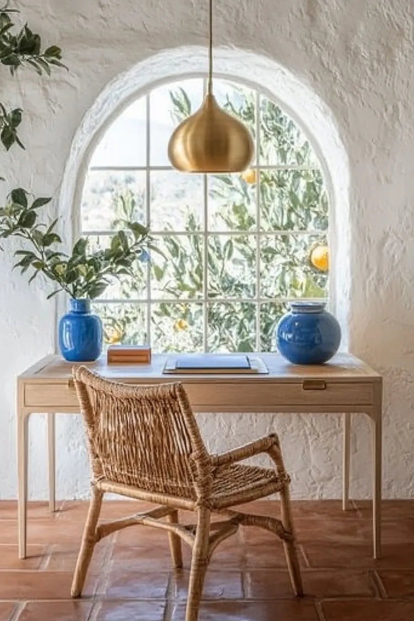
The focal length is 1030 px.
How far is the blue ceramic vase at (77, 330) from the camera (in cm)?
437.9
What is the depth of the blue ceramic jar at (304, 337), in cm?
427.7
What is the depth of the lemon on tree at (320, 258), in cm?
509.4
